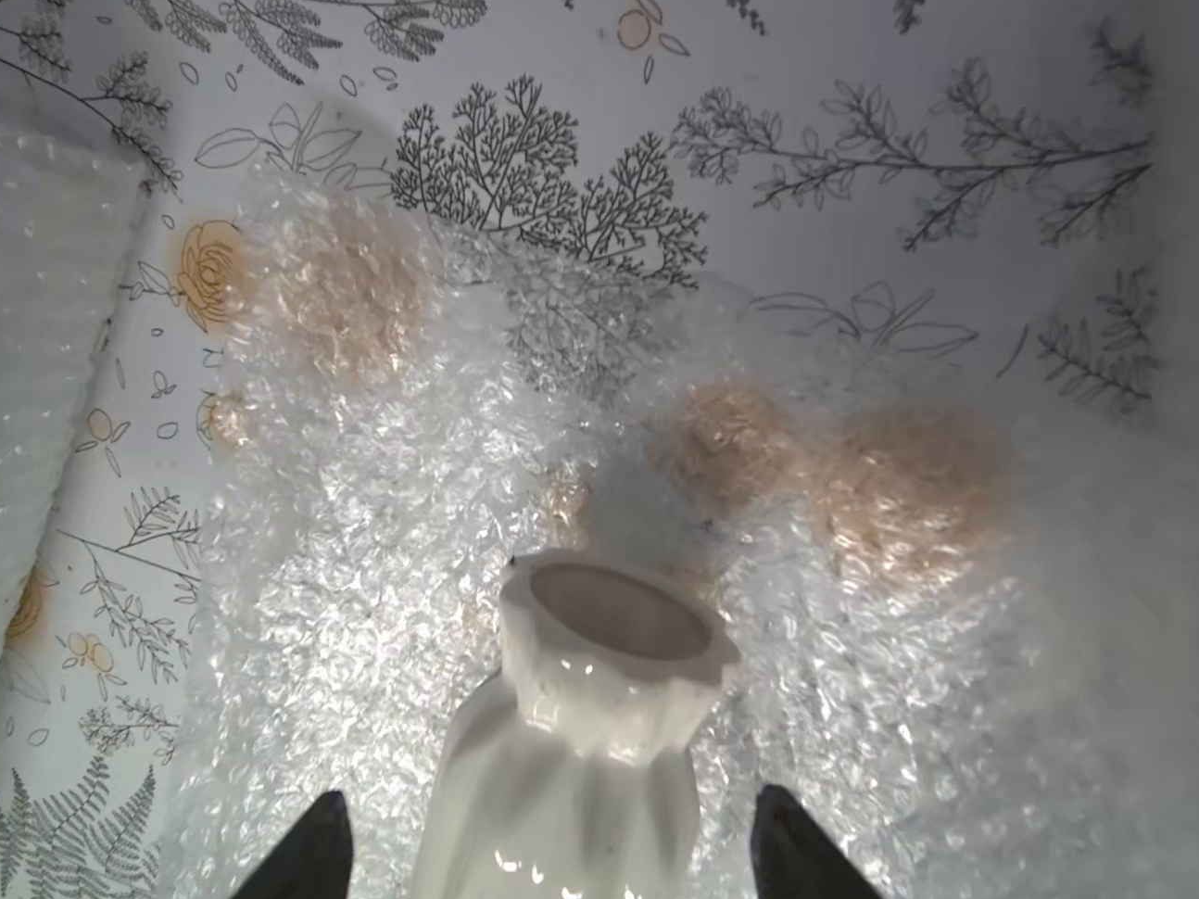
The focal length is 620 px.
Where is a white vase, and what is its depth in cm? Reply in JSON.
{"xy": [558, 841], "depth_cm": 11.4}
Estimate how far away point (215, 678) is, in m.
0.205
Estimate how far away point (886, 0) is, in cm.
12.7
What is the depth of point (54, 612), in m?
0.217
